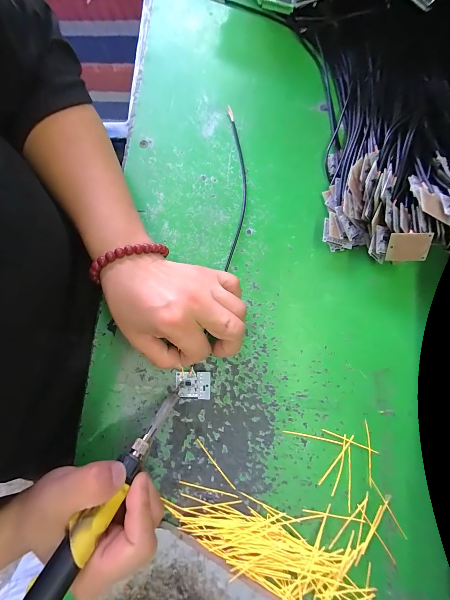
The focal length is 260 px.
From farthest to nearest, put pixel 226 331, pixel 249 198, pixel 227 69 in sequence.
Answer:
pixel 227 69 → pixel 249 198 → pixel 226 331

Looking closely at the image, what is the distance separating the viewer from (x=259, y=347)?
0.250 m

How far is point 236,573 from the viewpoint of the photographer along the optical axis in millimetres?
212

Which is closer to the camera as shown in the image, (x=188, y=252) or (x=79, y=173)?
(x=79, y=173)

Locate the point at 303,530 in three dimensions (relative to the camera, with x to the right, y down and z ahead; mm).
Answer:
(67, 197, 224)

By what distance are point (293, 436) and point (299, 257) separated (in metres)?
0.169

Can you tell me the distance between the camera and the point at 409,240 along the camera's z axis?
22.9 centimetres

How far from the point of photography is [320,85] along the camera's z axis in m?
0.299

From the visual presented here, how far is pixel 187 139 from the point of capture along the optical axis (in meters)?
0.287

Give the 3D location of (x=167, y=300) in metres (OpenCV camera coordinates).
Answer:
(-0.043, 0.000, 0.198)

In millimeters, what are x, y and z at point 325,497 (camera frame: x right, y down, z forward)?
(88, 172, 229)

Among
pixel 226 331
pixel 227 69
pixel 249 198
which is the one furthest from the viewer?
pixel 227 69

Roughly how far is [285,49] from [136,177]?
0.235 m

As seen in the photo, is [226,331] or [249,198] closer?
[226,331]

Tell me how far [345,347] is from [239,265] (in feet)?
0.424

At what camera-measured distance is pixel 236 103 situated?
29.7 cm

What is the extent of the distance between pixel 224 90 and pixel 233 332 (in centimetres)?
28.3

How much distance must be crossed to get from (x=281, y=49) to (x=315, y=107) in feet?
0.291

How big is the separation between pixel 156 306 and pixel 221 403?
11.4 centimetres

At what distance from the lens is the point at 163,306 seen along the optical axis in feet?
0.640

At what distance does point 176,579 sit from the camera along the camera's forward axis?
0.692ft

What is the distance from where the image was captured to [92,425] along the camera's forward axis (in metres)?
0.241

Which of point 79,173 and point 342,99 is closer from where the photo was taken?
point 79,173
